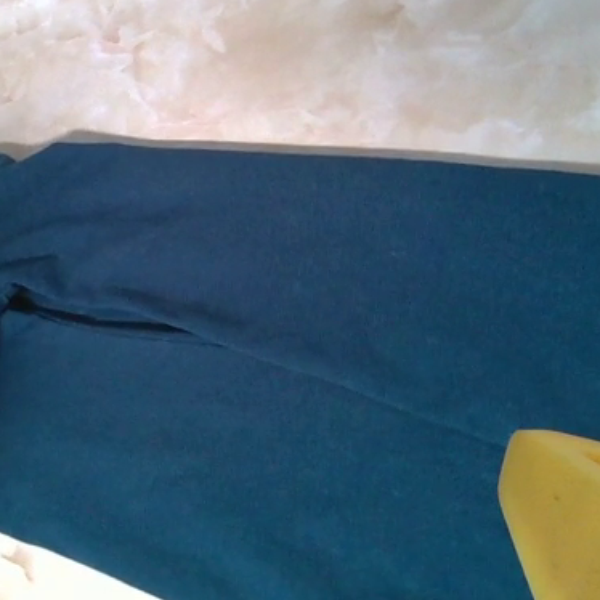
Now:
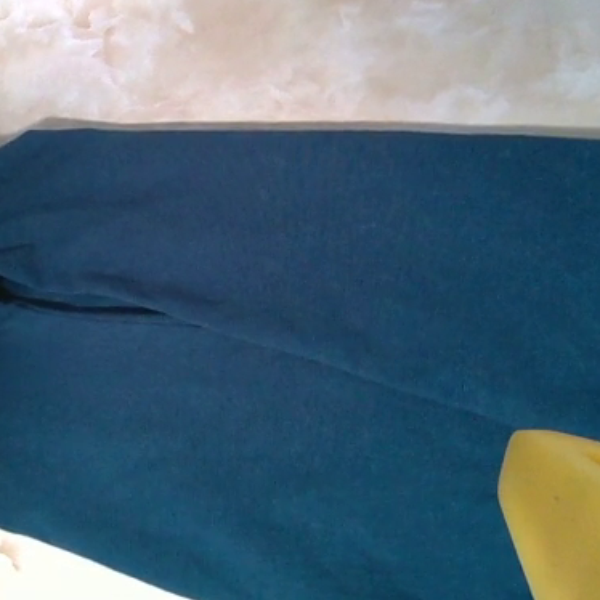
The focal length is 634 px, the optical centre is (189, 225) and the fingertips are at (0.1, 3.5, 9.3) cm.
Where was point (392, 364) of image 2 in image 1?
[420, 393]
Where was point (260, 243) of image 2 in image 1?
[289, 265]
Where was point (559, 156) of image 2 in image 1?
[594, 193]
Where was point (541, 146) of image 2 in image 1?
[576, 183]
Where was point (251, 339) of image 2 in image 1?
[276, 361]
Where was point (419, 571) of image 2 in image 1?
out of view
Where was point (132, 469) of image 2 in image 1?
[150, 485]
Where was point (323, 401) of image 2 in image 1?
[347, 427]
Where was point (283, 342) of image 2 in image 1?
[308, 366]
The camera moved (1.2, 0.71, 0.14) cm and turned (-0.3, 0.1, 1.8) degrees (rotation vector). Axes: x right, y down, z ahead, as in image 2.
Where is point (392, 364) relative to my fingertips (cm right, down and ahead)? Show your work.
Match in image 1: (420, 393)
Lens distortion: small
Without the rotation = (420, 393) rotated by (0.3, -0.1, -1.8) degrees = (424, 382)
Parallax in x = 424 − 392 = 32 px
Pixels from centre = 424 − 189 = 235 px
Depth = (focal length × move right − pixels from centre × move ahead) / parallax = (634 × 1.2 − 235 × 0.14) / 32 = (760.8 − 32.9) / 32 = 727.9 / 32 = 22.7 cm
Right of the camera = (x − centre x) × depth / focal length = (392 − 189) × 22.7 / 634 = 7.3 cm
Down from the camera = (y − centre y) × depth / focal length = (364 − 225) × 22.7 / 634 = 5.0 cm
From the fingertips = (right, down, depth) − fingertips = (7.3, 5.0, 22.7) − (0.1, 3.5, 9.3) = (7.2, 1.5, 13.4) cm
Between the fingers? no
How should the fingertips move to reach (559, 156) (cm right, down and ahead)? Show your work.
Match in image 1: (594, 193)
Lens distortion: small
Without the rotation = (594, 193) rotated by (0.3, -0.1, -1.8) degrees = (591, 177)
Parallax in x = 591 − 559 = 32 px
Pixels from centre = 591 − 189 = 402 px
Depth = (focal length × move right − pixels from centre × move ahead) / parallax = (634 × 1.2 − 402 × 0.14) / 32 = (760.8 − 56.28) / 32 = 704.52 / 32 = 22.0 cm
Right of the camera ≈ 13.0 cm
Down from the camera ≈ -2.4 cm
From the fingertips = (right, down, depth) − fingertips = (13.0, -2.4, 22.0) − (0.1, 3.5, 9.3) = (12.9, -5.9, 12.7) cm
Between the fingers? no
